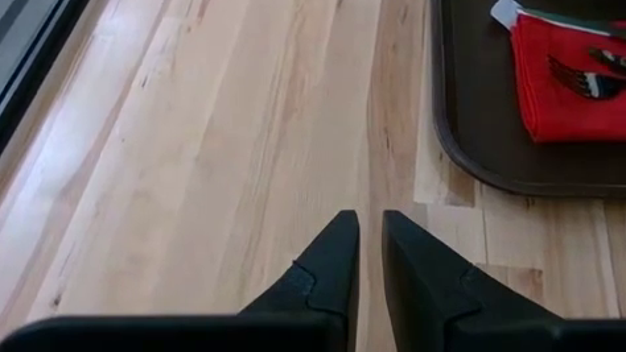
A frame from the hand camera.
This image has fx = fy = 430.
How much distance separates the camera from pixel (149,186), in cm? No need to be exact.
35 cm
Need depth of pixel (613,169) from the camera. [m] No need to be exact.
0.29 m
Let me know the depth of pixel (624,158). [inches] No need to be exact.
12 in
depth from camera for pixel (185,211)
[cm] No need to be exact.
34 cm
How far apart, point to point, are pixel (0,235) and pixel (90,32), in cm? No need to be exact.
22 cm
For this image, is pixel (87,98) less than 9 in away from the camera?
no
